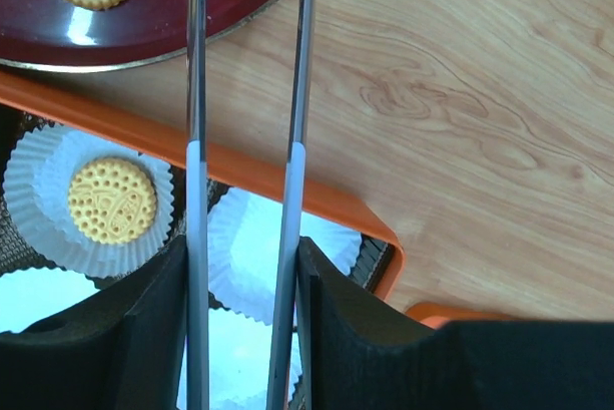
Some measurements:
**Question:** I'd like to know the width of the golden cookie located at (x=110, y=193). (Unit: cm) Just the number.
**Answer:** 4.7

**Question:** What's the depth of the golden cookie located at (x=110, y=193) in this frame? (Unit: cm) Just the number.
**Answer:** 23.0

